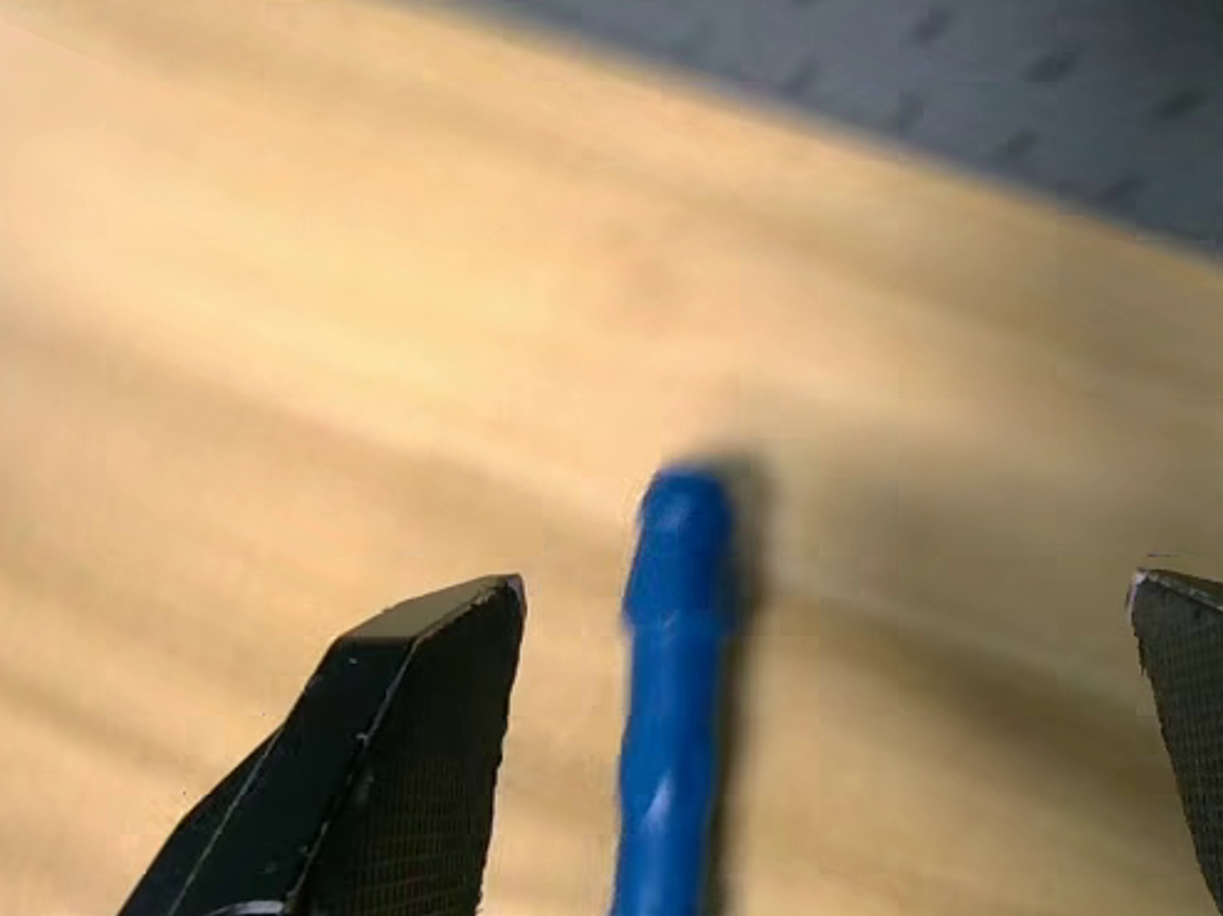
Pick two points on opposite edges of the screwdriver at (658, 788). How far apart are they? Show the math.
Actual span ≈ 1.8 cm
Edges: (618, 786), (715, 792)
Span in pixels = √((715 - 618)² + (792 - 786)²) = 97 px
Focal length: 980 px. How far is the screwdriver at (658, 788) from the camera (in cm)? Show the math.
Depth = focal length · actual span / span in pixels = 980 · 1.8 / 97 = 18.2 cm
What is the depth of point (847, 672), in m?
0.195
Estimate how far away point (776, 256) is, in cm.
22.9
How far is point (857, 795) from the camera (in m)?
0.188
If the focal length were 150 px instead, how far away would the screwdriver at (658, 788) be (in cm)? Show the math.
Depth = focal length · actual span / span in pixels = 150 · 1.8 / 97 = 2.8 cm
